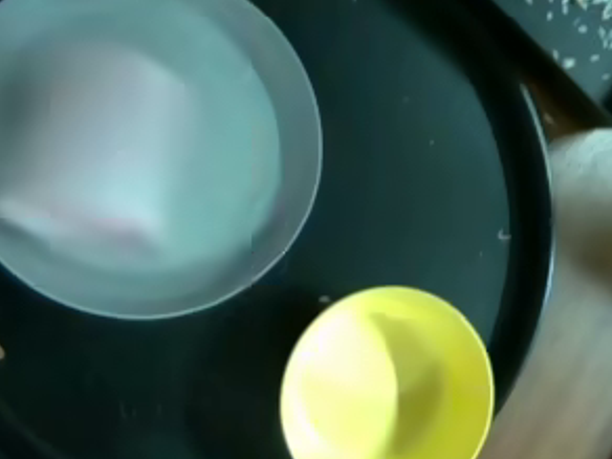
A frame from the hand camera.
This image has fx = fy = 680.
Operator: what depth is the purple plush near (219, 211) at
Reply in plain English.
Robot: I'd need a view that shows the purple plush, and this one doesn't.
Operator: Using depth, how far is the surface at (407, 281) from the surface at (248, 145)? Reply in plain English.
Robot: Close to 12.3 centimetres.
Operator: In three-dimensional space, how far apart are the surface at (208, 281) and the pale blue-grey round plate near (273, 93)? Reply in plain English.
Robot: It's about 11.3 centimetres.
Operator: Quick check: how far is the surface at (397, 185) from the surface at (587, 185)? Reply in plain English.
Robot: Estimated: 13.8 centimetres.
